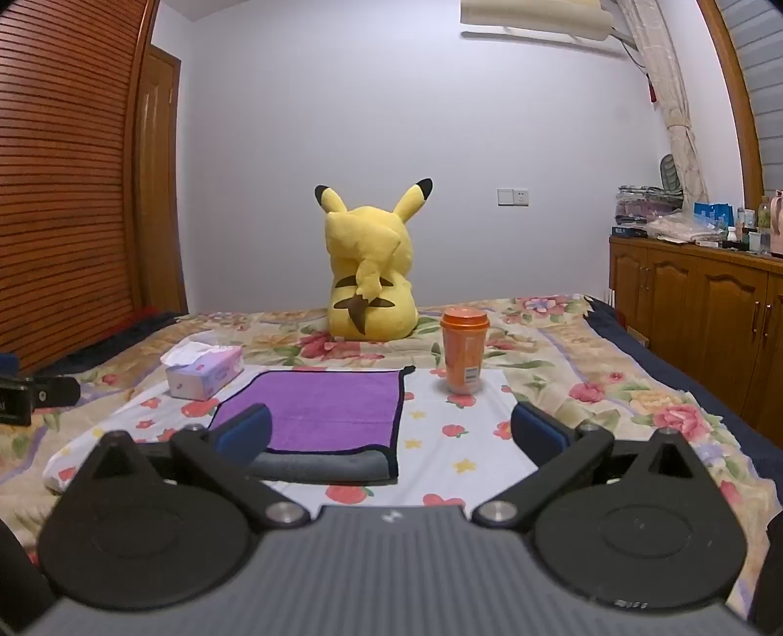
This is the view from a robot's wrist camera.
**Which statement about distance from the camera is true: the yellow plush toy is nearer or the orange cup is nearer?**
the orange cup is nearer

**If a point cloud filter discards everything nearer than a cutoff distance, which of the yellow plush toy or the orange cup could survive while the other is cut?**
the yellow plush toy

